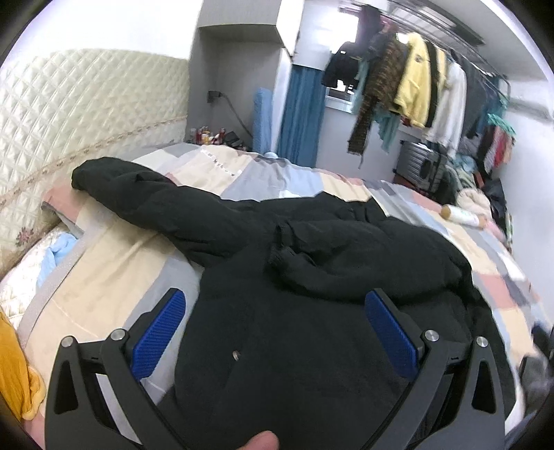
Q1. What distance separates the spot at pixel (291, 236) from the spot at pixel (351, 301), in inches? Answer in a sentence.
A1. The distance separating the spot at pixel (291, 236) and the spot at pixel (351, 301) is roughly 5.2 inches.

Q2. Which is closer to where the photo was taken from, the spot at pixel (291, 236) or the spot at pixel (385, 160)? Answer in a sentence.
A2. Comparing the spot at pixel (291, 236) and the spot at pixel (385, 160), the smaller distance from the camera belongs to the spot at pixel (291, 236).

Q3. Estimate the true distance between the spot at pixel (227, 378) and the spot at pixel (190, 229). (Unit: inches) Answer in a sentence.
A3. The spot at pixel (227, 378) and the spot at pixel (190, 229) are 9.2 inches apart.

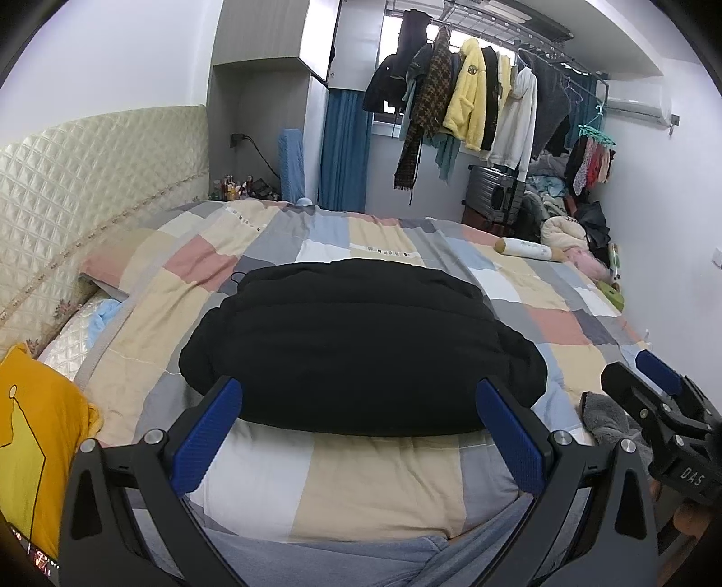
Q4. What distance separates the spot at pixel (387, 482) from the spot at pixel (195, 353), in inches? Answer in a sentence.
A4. The distance separating the spot at pixel (387, 482) and the spot at pixel (195, 353) is roughly 12.0 inches.

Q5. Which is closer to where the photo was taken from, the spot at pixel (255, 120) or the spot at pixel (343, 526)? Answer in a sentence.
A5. Comparing the spot at pixel (255, 120) and the spot at pixel (343, 526), the smaller distance from the camera belongs to the spot at pixel (343, 526).

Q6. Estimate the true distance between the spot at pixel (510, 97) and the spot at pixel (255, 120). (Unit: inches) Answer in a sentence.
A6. The spot at pixel (510, 97) and the spot at pixel (255, 120) are 62.2 inches apart.

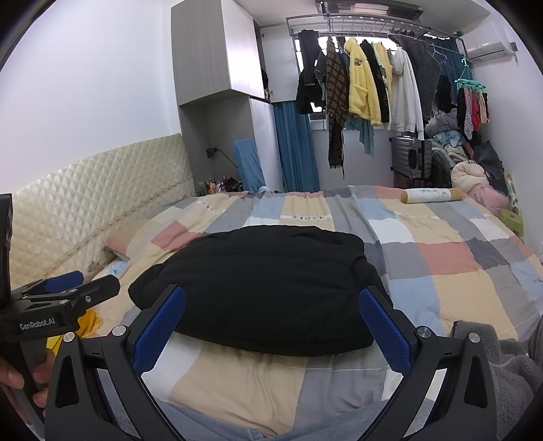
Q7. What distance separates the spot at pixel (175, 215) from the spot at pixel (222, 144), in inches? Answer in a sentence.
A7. The distance separating the spot at pixel (175, 215) and the spot at pixel (222, 144) is roughly 39.2 inches.

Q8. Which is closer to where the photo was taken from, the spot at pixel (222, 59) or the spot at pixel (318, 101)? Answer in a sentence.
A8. Comparing the spot at pixel (222, 59) and the spot at pixel (318, 101), the smaller distance from the camera belongs to the spot at pixel (222, 59).

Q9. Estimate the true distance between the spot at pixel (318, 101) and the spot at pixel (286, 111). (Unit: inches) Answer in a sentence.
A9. The spot at pixel (318, 101) and the spot at pixel (286, 111) are 19.7 inches apart.

